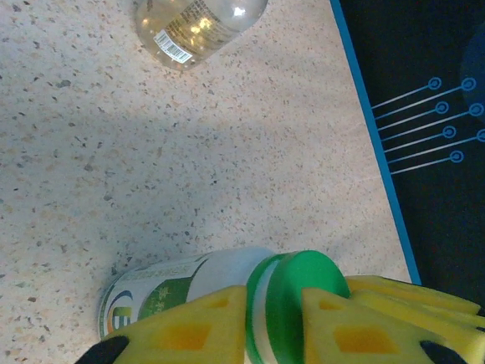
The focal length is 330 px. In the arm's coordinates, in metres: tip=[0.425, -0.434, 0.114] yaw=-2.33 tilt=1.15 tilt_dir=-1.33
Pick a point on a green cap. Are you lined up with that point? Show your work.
Green cap: at (293, 308)
Spot straight below the gripper: (272, 305)
Error right in the picture: about 0.002 m
Error up in the picture: about -0.001 m
Picture right, in the arm's axes = (cos(yaw), sin(yaw)) = (cos(-2.33), sin(-2.33)) = (-0.688, -0.725)
Picture up, in the arm's axes = (-sin(yaw), cos(yaw)) = (0.725, -0.688)
Move = error right * picture right + error up * picture up = 0.002 * (-0.688, -0.725) + (-0.001) * (0.725, -0.688) = (-0.002, -0.001) m
Target = tip + move = (0.425, -0.434) + (-0.002, -0.001) = (0.423, -0.435) m
Distance to move = sqrt((-0.002)^2 + (-0.001)^2) = 0.002 m
Lined up (within 0.02 m)? 0.002 < 0.02, so yes
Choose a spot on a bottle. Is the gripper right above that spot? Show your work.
Bottle: at (159, 291)
Spot straight below the gripper: (272, 305)
Error right in the picture: about -0.005 m
Error up in the picture: about 0.006 m
Picture right, in the arm's axes = (cos(yaw), sin(yaw)) = (cos(-2.33), sin(-2.33)) = (-0.688, -0.725)
Picture up, in the arm's axes = (-sin(yaw), cos(yaw)) = (0.725, -0.688)
Move = error right * picture right + error up * picture up = -0.005 * (-0.688, -0.725) + 0.006 * (0.725, -0.688) = (0.008, -0.001) m
Target = tip + move = (0.425, -0.434) + (0.008, -0.001) = (0.433, -0.435) m
Distance to move = sqrt(0.008^2 + (-0.001)^2) = 0.008 m
Lined up (within 0.02 m)? 0.008 < 0.02, so yes
